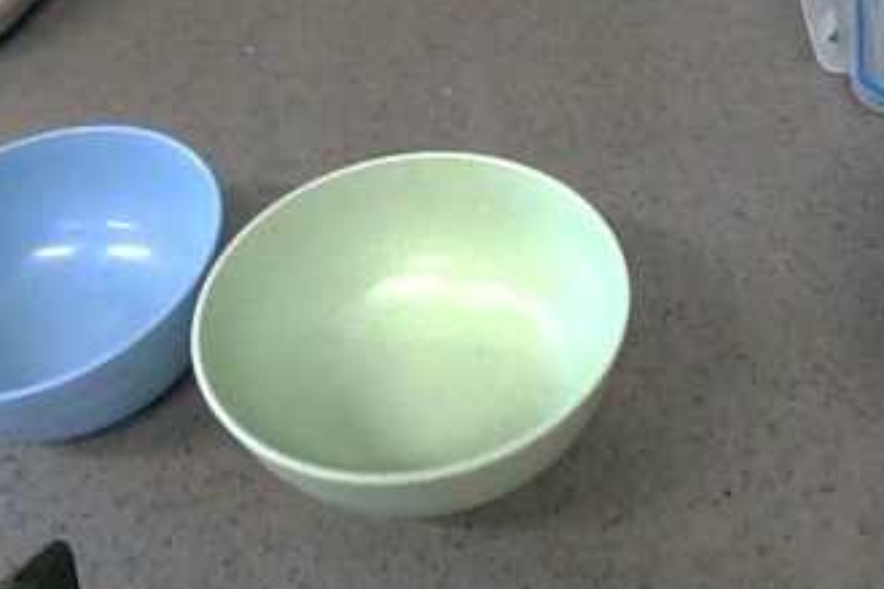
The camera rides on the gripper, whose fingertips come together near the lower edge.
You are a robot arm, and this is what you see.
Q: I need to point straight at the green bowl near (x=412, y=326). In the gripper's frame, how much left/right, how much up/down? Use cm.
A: 0.8 centimeters left, then 11.9 centimeters down
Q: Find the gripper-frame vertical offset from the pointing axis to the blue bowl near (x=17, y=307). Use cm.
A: 12.8 centimeters down
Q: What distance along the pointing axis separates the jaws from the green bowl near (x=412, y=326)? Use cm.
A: ~25.5 centimeters
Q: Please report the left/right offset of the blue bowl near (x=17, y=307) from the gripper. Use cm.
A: 16.0 centimeters left
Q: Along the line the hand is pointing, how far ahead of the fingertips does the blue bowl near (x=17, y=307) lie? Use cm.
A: ~28.5 centimeters
